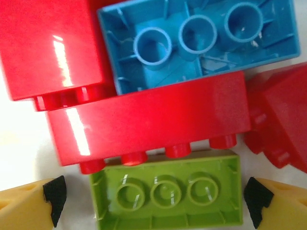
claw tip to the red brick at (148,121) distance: 4.7 cm
